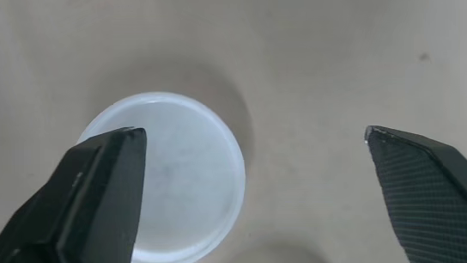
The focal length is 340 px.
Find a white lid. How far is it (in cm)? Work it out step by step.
Pixel: (193, 186)
Edge pixels: (139, 94), (204, 255)
Span in the image = sqrt((204 - 139)**2 + (255 - 94)**2) = 174 px
Physical span ~ 6.6 cm
Distance = focal length * physical span / span in the image = 340 * 6.6 / 174 = 12.9 cm
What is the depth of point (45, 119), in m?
0.128
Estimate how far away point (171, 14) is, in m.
0.134
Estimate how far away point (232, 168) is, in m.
0.134
